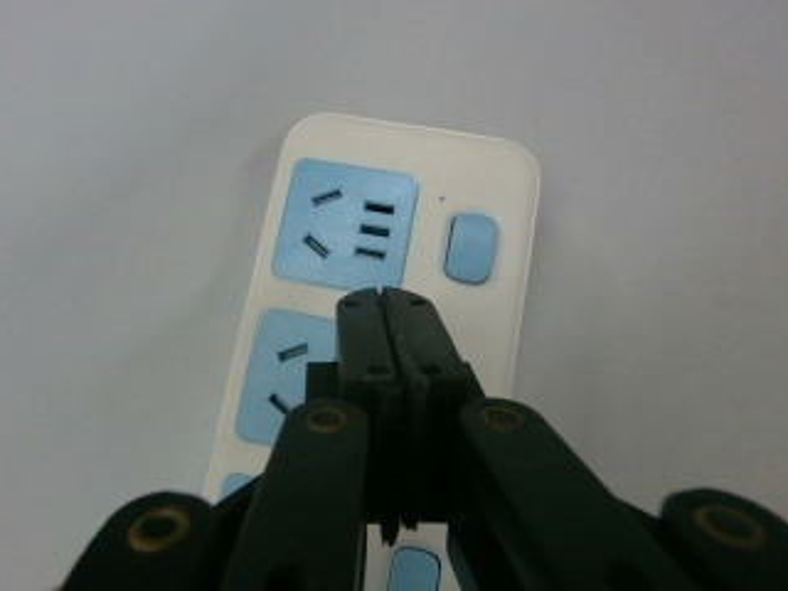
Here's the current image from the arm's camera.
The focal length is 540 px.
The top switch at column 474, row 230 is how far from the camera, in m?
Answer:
The camera is 0.139 m from the top switch at column 474, row 230.
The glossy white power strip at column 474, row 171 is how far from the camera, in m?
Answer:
The camera is 0.143 m from the glossy white power strip at column 474, row 171.
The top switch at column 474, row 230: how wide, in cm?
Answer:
Somewhere near 1.2 cm.
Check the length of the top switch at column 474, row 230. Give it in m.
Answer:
About 0.018 m.
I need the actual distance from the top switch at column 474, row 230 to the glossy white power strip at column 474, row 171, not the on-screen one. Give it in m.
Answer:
Estimated: 0.017 m.
